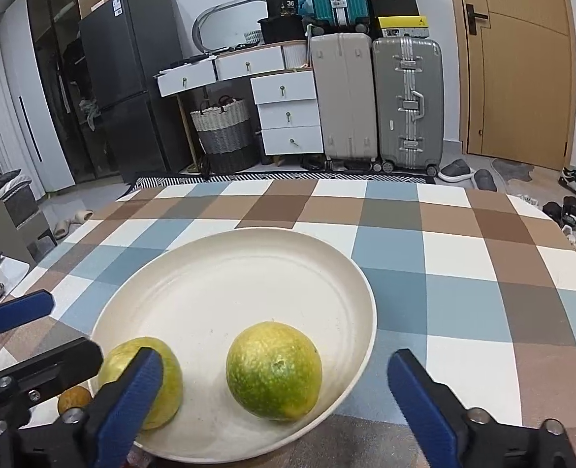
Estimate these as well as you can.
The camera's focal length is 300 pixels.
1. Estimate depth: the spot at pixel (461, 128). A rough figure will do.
6 ft
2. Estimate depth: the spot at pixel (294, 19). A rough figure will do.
5 ft
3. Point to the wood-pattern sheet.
not in view
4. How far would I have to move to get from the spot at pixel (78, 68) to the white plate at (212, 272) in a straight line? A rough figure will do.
10 ft
